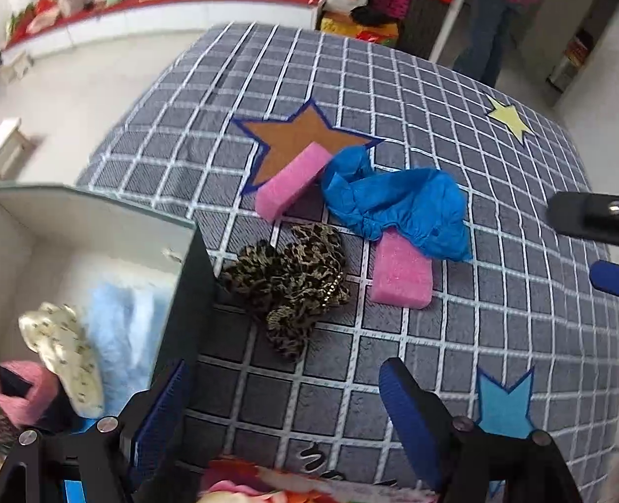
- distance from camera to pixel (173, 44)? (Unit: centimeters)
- about 127.2cm
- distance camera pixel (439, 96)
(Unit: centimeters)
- about 38.3cm
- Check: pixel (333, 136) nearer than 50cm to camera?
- yes
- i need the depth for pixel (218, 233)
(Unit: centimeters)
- about 24.6cm
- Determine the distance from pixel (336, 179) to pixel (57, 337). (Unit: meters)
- about 0.231m
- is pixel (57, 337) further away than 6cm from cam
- yes
